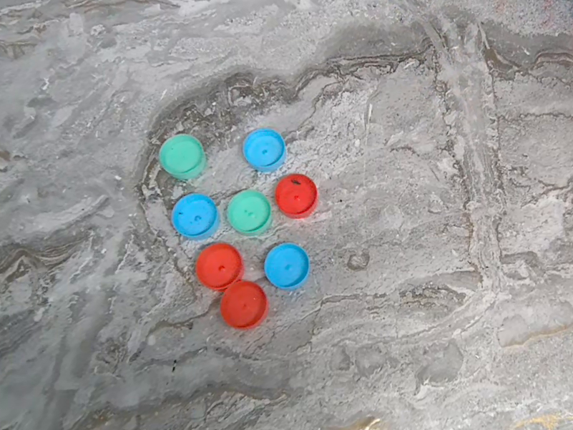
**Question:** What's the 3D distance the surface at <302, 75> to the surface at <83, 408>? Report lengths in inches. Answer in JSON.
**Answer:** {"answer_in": 9.1}

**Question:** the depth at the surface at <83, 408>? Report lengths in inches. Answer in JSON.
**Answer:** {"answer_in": 11.4}

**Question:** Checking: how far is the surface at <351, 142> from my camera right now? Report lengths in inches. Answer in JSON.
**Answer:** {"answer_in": 12.9}

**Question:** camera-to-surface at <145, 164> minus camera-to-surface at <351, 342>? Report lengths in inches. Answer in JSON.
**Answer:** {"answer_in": 2.3}

